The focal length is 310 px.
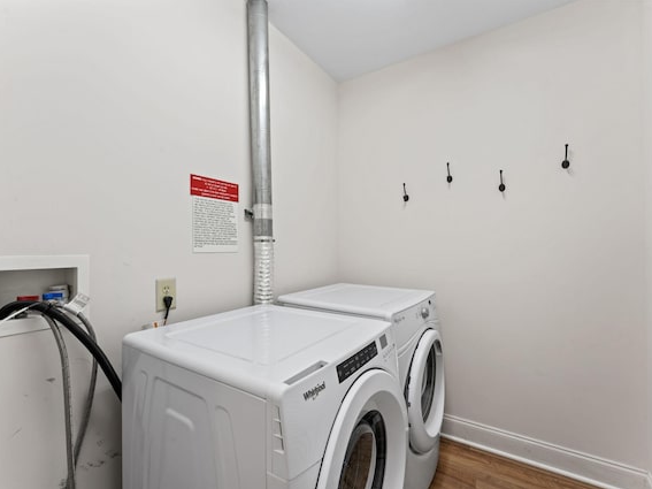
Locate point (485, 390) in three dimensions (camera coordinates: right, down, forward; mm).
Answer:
(918, 839, 1761)

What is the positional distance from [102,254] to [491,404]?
2.02 metres

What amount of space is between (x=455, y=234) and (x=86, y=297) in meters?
1.78

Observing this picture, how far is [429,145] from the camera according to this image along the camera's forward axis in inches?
76.1

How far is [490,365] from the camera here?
175 centimetres

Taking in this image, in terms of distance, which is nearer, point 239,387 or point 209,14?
point 239,387

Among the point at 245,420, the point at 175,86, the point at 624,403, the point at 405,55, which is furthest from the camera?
the point at 405,55

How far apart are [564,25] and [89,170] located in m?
2.22

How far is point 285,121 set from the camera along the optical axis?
1.77 meters

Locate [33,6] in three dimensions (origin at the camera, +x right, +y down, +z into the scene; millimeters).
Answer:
(-800, -652, 836)

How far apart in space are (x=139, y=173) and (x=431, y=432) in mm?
1621

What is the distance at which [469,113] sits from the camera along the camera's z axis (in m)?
1.80

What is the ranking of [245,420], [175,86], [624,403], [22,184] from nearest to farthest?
[245,420] < [22,184] < [175,86] < [624,403]

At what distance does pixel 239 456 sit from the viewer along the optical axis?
0.64 metres

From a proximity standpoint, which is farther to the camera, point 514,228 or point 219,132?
point 514,228

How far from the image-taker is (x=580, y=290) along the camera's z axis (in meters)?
1.53

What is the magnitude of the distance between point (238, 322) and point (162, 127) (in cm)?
79

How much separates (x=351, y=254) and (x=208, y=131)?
1282 millimetres

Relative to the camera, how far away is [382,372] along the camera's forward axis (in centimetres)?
87

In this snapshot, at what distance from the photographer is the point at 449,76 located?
1868 mm

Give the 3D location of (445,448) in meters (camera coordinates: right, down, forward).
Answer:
(0.68, 1.16, 1.75)

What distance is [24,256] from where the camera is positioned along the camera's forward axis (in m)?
0.81

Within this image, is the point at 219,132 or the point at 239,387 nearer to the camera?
the point at 239,387
